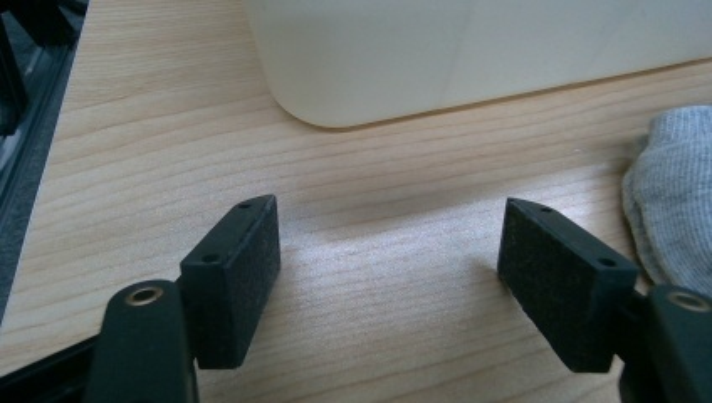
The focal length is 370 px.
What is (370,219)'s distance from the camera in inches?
4.52

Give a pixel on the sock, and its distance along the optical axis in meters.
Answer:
(672, 193), 0.100 meters

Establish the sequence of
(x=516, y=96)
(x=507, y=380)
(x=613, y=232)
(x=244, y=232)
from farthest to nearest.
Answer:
(x=516, y=96)
(x=613, y=232)
(x=507, y=380)
(x=244, y=232)

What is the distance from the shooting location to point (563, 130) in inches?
5.31

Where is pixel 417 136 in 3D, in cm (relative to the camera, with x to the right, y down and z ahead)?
(2.2, -2.4, 13.1)

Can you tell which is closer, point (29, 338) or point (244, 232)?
point (244, 232)

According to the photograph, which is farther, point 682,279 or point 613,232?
point 613,232

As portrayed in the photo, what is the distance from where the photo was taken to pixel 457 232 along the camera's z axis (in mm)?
113

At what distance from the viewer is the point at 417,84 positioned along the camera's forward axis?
11.9 centimetres

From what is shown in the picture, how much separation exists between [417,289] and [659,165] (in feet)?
0.26

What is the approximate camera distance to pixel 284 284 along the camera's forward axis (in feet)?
0.34

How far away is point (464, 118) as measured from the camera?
0.447 feet

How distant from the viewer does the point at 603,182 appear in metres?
0.12

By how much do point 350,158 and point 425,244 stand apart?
39 mm

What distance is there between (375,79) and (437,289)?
0.07 meters

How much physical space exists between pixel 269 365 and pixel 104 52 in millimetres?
142

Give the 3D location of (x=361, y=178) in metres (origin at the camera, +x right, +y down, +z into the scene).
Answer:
(0.002, -0.008, 0.122)

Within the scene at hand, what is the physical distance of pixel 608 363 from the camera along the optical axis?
0.07 meters
